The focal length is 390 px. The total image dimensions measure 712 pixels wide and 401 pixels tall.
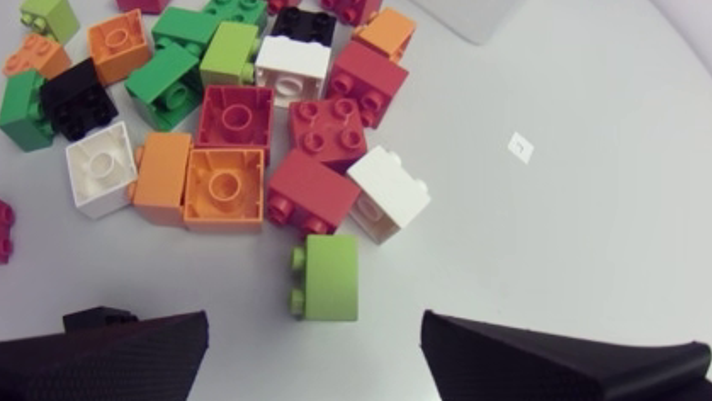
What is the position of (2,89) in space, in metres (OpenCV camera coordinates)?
(-0.218, -0.076, 0.159)

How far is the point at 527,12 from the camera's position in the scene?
10.63 inches

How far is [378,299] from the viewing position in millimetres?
169

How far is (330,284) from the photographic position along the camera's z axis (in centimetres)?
13.6

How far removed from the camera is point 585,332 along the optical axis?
188 mm

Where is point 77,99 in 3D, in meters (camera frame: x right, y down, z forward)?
(-0.126, -0.049, 0.140)

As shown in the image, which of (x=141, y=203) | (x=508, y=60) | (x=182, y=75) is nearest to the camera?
(x=141, y=203)

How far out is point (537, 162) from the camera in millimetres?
216

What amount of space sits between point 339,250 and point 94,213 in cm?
11.0

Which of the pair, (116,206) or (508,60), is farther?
(508,60)

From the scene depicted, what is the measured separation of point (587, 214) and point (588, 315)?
62 mm

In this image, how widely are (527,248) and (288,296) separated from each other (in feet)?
0.422

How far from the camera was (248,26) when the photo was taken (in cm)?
16.6

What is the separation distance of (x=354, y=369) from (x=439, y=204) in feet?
0.294

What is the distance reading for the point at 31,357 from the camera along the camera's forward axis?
0.039 metres

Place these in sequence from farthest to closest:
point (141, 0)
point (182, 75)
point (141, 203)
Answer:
point (141, 0) → point (182, 75) → point (141, 203)

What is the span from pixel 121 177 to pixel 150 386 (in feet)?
0.364

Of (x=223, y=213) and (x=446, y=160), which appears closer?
(x=223, y=213)

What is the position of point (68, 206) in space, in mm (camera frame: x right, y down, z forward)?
(-138, 1, 150)

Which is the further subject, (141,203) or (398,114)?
(398,114)

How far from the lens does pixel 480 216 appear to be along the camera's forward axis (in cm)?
19.5

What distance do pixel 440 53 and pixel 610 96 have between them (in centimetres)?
16.2

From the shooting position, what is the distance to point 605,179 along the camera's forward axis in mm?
228
